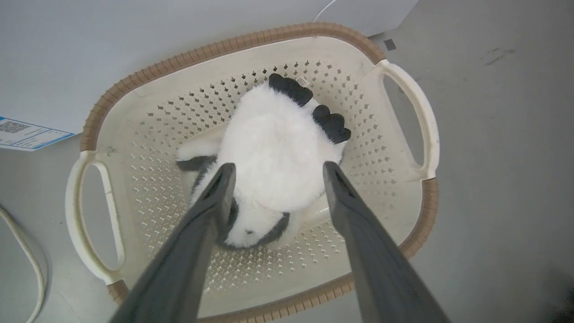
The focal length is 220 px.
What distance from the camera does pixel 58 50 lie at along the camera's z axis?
20.9 centimetres

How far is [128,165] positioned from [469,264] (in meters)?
0.504

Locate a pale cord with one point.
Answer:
(29, 252)

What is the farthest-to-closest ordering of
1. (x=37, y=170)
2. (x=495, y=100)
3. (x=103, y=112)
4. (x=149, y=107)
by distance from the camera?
(x=495, y=100), (x=37, y=170), (x=149, y=107), (x=103, y=112)

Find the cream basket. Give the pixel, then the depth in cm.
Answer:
[224, 45], 23.3 cm

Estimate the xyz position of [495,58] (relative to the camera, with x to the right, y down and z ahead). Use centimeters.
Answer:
(39.4, -20.8, 39.8)

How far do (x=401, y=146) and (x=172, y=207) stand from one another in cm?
28.8

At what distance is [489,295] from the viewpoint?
0.328 meters

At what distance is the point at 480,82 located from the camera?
391mm

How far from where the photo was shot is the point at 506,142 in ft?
1.225

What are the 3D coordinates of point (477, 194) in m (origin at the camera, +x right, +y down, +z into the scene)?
(0.316, 0.042, 0.357)

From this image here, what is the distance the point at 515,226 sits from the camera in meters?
0.346

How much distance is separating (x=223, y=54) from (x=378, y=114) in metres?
0.178

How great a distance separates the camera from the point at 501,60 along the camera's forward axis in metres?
0.399

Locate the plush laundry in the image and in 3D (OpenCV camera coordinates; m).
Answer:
(277, 147), at (-0.008, -0.021, 0.219)

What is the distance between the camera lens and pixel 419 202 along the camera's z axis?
193mm

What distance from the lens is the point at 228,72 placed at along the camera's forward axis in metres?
0.263

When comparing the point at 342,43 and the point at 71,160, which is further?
the point at 71,160

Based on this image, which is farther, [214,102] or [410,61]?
[410,61]

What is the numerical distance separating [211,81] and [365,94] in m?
0.180
